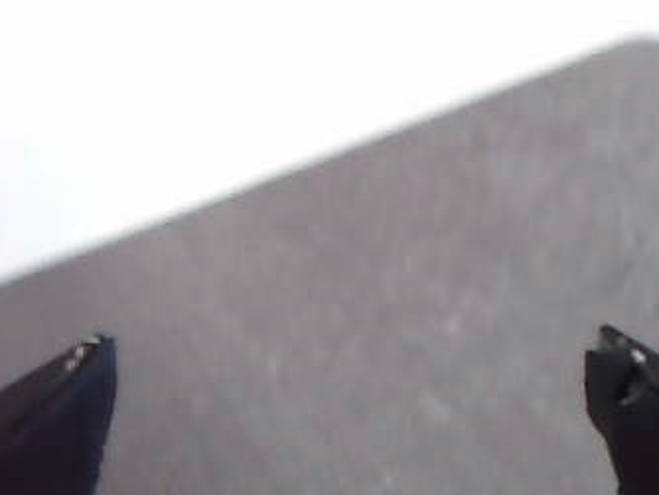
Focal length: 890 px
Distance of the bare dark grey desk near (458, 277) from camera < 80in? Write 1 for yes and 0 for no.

1

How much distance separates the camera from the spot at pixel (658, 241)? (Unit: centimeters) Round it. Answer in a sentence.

From the viewpoint of this photo, the spot at pixel (658, 241) is 86cm away.

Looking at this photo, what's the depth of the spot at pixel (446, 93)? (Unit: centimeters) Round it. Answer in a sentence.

Seen from the camera, the spot at pixel (446, 93) lies at a depth of 104cm.

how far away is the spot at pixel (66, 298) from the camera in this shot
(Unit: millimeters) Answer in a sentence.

The spot at pixel (66, 298) has a depth from the camera of 823mm.

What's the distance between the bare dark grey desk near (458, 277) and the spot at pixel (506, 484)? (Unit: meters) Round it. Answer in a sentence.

The bare dark grey desk near (458, 277) and the spot at pixel (506, 484) are 0.23m apart.

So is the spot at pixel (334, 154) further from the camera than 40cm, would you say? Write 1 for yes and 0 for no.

1

